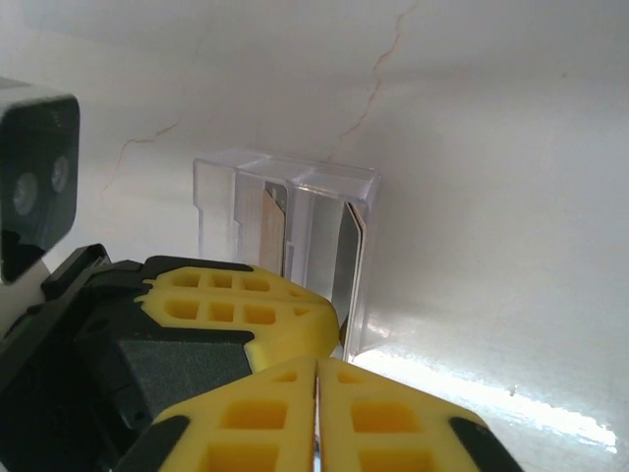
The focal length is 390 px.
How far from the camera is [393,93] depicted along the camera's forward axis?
0.573 ft

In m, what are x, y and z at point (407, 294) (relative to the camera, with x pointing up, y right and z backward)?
(-0.029, 0.046, -0.190)

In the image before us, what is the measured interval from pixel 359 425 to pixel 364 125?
0.145m

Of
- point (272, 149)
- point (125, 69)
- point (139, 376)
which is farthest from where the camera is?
point (125, 69)

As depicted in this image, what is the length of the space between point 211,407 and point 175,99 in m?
0.240

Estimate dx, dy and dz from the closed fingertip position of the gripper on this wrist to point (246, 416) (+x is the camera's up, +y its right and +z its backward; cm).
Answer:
(0.0, -1.4, 2.2)

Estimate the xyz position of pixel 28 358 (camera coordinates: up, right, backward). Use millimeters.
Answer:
(-30, -69, -93)

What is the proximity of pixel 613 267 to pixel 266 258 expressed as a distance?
0.166 metres

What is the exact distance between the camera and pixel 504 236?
16.0 cm

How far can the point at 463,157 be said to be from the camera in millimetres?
163

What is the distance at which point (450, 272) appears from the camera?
17.5 cm

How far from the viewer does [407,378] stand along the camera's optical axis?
0.198 metres

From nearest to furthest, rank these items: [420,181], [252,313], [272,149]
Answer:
[252,313] → [420,181] → [272,149]

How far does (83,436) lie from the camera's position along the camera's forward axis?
110mm

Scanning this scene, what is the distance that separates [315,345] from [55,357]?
0.242ft

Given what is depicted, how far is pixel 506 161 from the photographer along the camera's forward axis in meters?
0.154

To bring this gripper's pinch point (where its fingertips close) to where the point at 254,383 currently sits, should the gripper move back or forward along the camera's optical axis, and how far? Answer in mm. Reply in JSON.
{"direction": "back", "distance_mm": 18}

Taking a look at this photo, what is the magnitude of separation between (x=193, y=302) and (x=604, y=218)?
0.148 metres

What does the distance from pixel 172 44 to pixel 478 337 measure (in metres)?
0.251

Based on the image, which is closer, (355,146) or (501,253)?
(501,253)

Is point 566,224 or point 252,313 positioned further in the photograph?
point 566,224

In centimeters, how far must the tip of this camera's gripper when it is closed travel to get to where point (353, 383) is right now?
2.0

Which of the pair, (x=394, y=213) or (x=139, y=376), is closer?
(x=139, y=376)

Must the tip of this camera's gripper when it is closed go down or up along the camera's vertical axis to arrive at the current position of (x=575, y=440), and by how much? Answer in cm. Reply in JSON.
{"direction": "down", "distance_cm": 5.1}

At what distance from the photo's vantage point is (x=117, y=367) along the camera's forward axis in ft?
0.345

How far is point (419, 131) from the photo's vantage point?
17.1 centimetres

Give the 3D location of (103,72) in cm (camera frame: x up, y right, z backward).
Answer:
(12.9, -16.5, -30.1)
